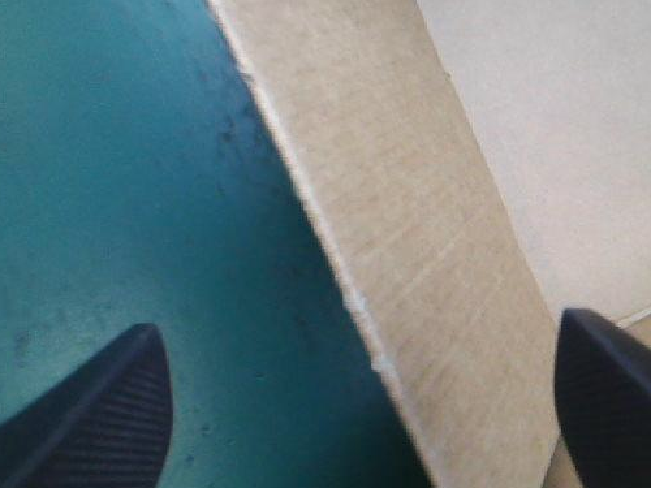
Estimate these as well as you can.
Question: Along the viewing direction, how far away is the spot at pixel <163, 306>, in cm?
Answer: 26.0 centimeters

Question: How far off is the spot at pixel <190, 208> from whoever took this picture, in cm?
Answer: 25.4 centimeters

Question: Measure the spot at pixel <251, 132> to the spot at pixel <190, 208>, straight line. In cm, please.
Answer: 3.8 centimeters

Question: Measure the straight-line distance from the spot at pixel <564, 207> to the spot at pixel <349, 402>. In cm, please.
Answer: 11.6 centimeters

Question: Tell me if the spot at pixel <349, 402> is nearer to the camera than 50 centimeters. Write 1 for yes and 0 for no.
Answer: 1

